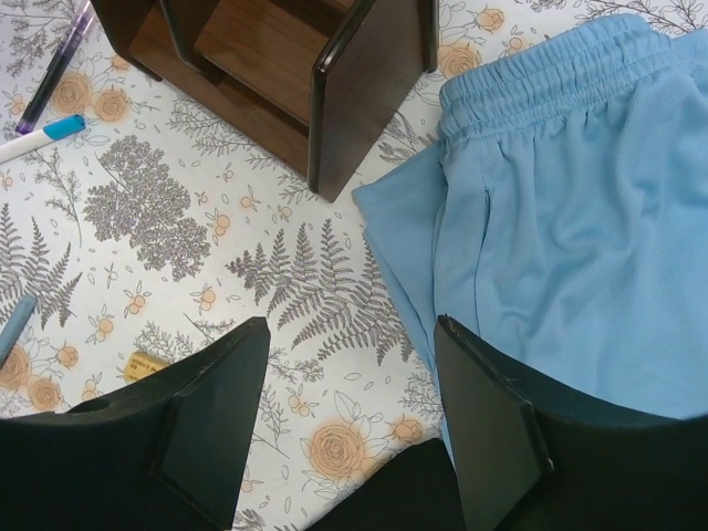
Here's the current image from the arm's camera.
Prompt: gap between jaw tips and the light blue cloth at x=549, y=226 in metres? Roughly is fine.
Response: About 0.18 metres.

Prompt: What's the sideways correction so the jaws line up with the white pen in metres? Roughly is fine.
Response: Left by 0.24 metres.

Prompt: Looking down the gripper's axis, how far ahead of the tips is the white pen in metres? Roughly is fine.
Response: About 0.24 metres.

